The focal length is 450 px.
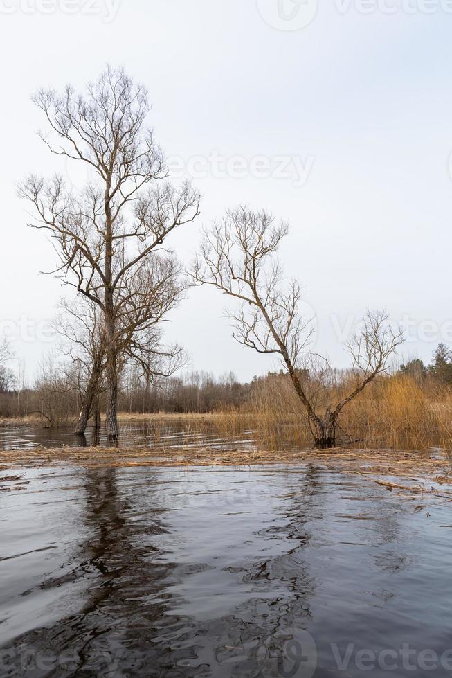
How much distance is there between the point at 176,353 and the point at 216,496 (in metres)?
14.5

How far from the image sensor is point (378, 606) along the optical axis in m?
2.76

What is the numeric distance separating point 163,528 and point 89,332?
19866 mm

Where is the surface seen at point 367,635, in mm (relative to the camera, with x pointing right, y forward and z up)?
(764, 2422, -1595)

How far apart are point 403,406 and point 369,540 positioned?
433 inches

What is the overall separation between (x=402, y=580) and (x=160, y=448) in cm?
904

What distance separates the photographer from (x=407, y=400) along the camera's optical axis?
14041 millimetres

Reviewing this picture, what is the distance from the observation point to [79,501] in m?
5.71

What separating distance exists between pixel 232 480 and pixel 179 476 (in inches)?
38.6

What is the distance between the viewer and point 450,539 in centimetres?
402

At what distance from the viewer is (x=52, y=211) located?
692 inches

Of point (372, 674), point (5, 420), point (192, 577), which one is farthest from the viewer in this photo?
point (5, 420)

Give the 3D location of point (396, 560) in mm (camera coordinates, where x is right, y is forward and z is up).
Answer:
(1338, 3536, -1741)

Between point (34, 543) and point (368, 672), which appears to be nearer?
point (368, 672)

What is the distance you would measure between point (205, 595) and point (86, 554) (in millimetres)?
1272

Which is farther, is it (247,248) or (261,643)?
(247,248)

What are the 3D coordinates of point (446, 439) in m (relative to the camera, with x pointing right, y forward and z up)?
(6.68, 13.66, -3.05)

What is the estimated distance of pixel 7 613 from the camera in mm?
2626

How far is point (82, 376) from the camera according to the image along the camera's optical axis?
25520mm

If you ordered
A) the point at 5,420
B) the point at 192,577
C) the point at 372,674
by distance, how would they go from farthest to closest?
the point at 5,420 → the point at 192,577 → the point at 372,674

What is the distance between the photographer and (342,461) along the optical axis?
950cm

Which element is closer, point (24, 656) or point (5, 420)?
point (24, 656)

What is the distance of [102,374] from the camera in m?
20.6
